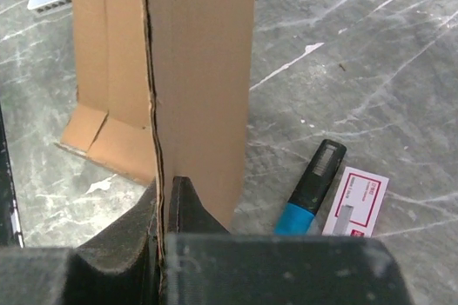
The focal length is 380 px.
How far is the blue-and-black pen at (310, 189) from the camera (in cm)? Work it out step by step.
True size ~ 2.6 cm
Endpoints: (298, 183), (324, 197)
Size in pixels = sqrt((324 - 298)**2 + (197 - 183)**2) = 30 px
Depth = focal length * true size / size in pixels = 380 * 2.6 / 30 = 32.9 cm
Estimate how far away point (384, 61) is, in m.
0.386
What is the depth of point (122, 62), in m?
0.450
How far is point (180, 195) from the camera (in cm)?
11.6
